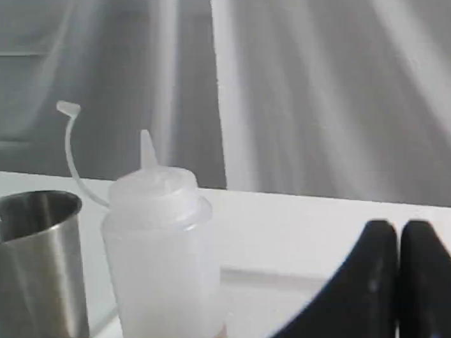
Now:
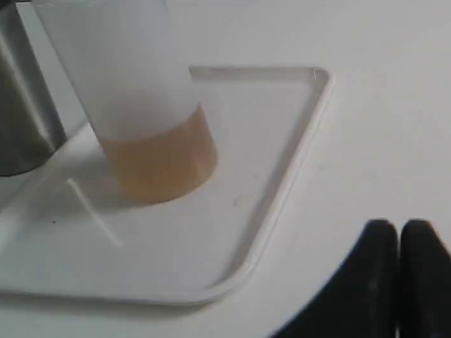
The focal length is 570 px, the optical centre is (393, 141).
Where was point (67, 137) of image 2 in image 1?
[91, 333]
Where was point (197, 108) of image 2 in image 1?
[222, 329]
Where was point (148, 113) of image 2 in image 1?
[179, 334]
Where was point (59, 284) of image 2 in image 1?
out of view
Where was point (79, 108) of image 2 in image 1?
[109, 300]
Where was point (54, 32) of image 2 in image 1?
[115, 258]
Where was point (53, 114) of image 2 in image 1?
[84, 312]
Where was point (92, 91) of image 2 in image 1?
[134, 311]
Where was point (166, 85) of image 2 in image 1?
[201, 309]
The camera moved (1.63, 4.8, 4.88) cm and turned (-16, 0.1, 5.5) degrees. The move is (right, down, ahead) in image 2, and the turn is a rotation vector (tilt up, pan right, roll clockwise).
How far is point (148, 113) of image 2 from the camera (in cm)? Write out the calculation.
Same point in image 1: (179, 334)
Lens distortion: small
Without the rotation = (179, 334) rotated by (16, -0.1, -5.5) degrees = (201, 186)
Disparity in y = 186 - 113 = 73 px
Pixels from centre = 186 - 141 = 45 px
Depth = (focal length × move down - pixels from centre × move ahead) / disparity = (570 × 4.8 - 45 × 4.88) / 73 = (2736 - 219.6) / 73 = 2516.4 / 73 = 34.5 cm
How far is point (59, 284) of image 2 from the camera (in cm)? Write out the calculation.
Same point in image 1: out of view, so can't triangulate
Depth ≈ 33.7 cm
